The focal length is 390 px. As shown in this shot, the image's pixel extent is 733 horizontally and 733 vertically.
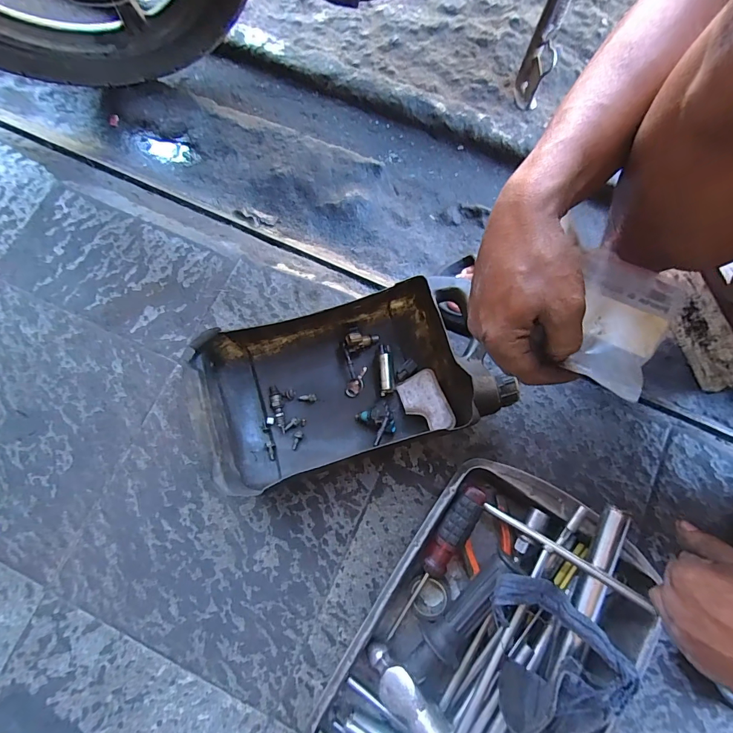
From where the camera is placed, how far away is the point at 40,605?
459 millimetres

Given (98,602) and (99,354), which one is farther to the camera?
(99,354)

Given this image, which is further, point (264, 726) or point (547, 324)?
point (264, 726)

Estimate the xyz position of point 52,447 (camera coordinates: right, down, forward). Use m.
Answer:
(-0.395, 0.102, 0.494)

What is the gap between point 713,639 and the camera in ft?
0.898

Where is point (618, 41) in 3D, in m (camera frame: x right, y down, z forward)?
(0.167, -0.216, 0.260)

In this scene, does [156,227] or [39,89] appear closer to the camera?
[156,227]

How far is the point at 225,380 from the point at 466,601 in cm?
36.8

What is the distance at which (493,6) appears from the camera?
0.669 m

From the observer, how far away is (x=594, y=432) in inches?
19.04

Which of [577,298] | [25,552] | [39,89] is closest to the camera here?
[577,298]

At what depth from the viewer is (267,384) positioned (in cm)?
49.4

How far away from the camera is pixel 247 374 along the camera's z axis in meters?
0.501

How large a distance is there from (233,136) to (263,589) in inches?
25.63

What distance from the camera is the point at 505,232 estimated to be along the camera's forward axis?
10.40 inches

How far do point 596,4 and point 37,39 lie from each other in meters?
0.865

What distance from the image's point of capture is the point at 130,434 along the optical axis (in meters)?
0.495

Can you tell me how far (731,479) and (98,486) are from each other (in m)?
0.764

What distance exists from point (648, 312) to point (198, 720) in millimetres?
600

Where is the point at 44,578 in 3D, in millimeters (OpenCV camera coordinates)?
(-381, 251, 464)

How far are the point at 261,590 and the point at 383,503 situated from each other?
17.1 centimetres

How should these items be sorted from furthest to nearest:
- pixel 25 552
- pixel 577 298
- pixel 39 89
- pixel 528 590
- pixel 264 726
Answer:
pixel 39 89, pixel 25 552, pixel 264 726, pixel 528 590, pixel 577 298

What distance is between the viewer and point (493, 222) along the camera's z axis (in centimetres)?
27.6
